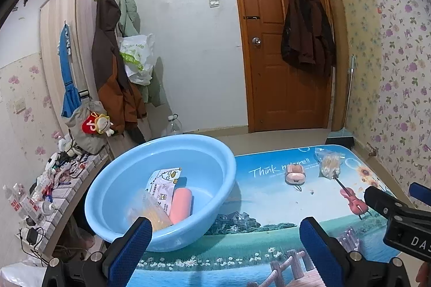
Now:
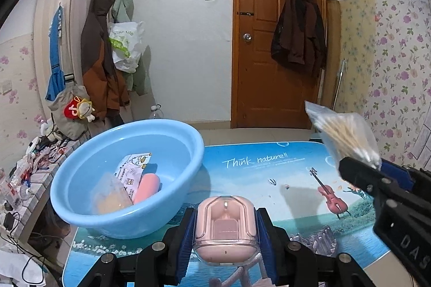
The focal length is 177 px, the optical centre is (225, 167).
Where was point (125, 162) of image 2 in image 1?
[155, 177]
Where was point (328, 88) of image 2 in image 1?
[340, 86]
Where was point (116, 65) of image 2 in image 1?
[130, 79]
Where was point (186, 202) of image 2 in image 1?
[219, 213]
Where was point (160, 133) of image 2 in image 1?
[188, 148]
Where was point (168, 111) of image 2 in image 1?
[185, 120]
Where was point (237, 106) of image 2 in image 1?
[253, 111]
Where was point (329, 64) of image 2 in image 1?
[339, 62]
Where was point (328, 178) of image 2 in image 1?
[349, 180]
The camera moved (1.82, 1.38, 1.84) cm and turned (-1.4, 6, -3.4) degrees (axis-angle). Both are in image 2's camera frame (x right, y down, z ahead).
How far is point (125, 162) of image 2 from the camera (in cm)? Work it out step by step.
Match in image 1: (155, 177)
Lens distortion: too large to triangulate
Estimated depth ≈ 31.2 cm
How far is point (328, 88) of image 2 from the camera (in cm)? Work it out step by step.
Match in image 1: (340, 86)
Lens distortion: too large to triangulate
Estimated depth ≈ 138.1 cm
